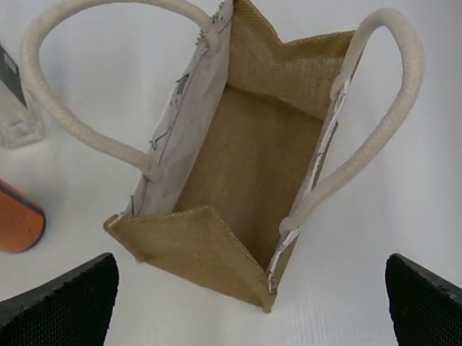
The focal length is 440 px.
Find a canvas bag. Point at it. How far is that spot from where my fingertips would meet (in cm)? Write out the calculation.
Where the fingertips would meet: pixel (248, 260), depth ≈ 14.9 cm
Canvas bag: pixel (229, 189), depth ≈ 44.9 cm
Ahead = object depth − fingertip depth = 44.9 − 14.9 = 30.0 cm
Right of the fingertips ≈ -2.7 cm
Down from the fingertips ≈ -3.3 cm
Distance = √(ahead² + right² + down²) = √(30.0² + (-2.7)² + (-3.3)²) = 30.3 cm
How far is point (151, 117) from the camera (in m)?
0.467
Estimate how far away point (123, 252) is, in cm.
42.6
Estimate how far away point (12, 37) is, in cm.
48.2
